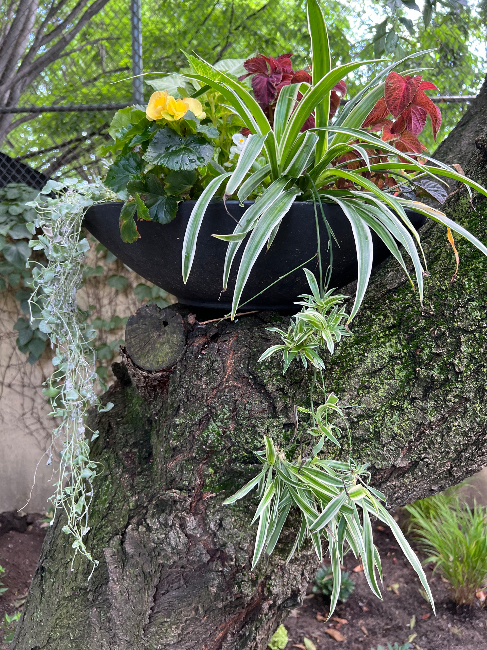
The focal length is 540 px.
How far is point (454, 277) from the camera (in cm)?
69.9
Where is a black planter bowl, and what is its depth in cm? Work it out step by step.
Location: (213, 250)
Edges: (84, 224), (419, 227)
Apparent size = sqrt((419 - 84)**2 + (227 - 224)**2) = 335 px
Real size ~ 45.8 cm
Distance = focal length * real size / apparent size = 540 * 45.8 / 335 = 73.8 cm
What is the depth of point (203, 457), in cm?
71.8
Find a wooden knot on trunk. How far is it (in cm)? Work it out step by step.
Location: (155, 337)
Edges: (146, 370), (162, 309)
Apparent size = sqrt((162 - 146)**2 + (370 - 309)**2) = 63 px
Real size ~ 9.1 cm
Distance = focal length * real size / apparent size = 540 * 9.1 / 63 = 78.0 cm
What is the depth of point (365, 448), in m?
0.699
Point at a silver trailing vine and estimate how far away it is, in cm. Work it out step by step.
Location: (66, 344)
Edges: (59, 182), (92, 572)
Apparent size = sqrt((92 - 59)**2 + (572 - 182)**2) = 391 px
Real size ~ 63.4 cm
Distance = focal length * real size / apparent size = 540 * 63.4 / 391 = 87.6 cm
